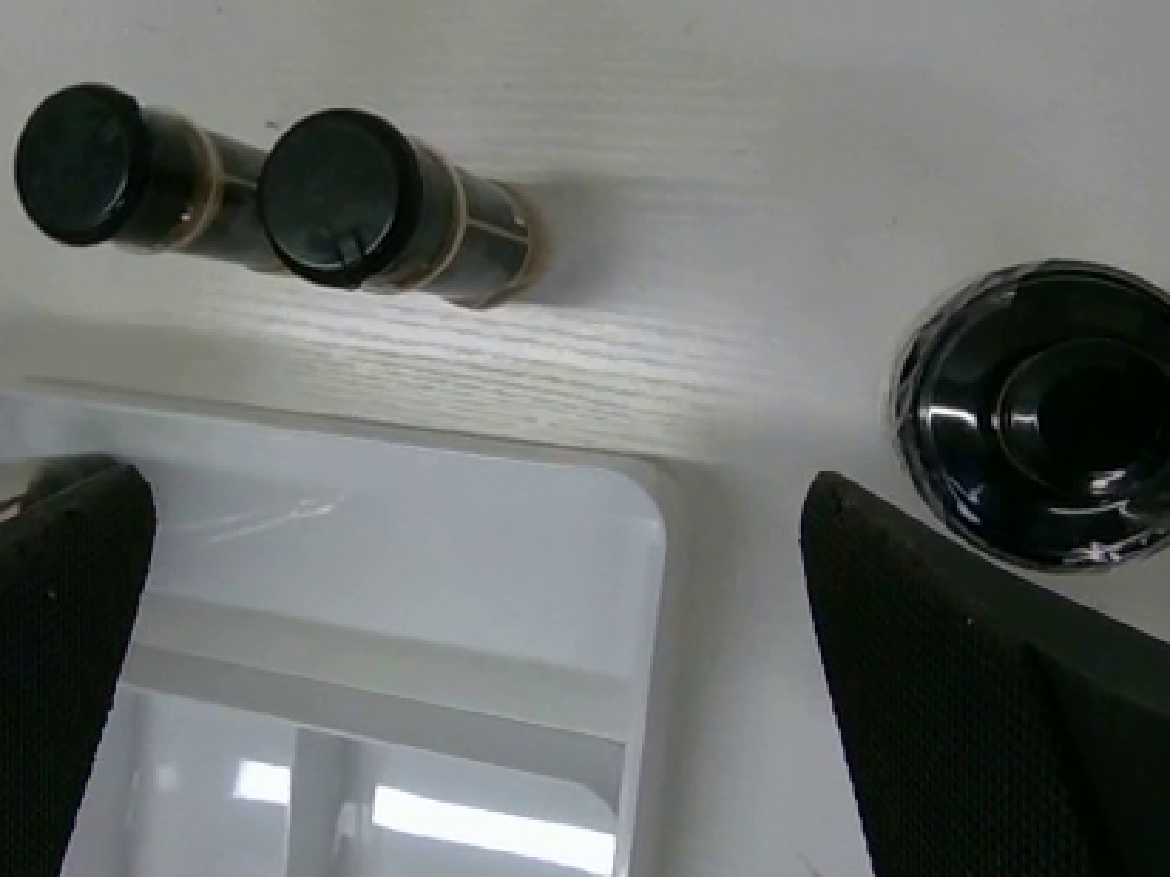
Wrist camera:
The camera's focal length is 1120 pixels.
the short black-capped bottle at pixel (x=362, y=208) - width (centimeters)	3.6
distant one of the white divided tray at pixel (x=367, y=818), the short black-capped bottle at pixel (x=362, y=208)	white divided tray
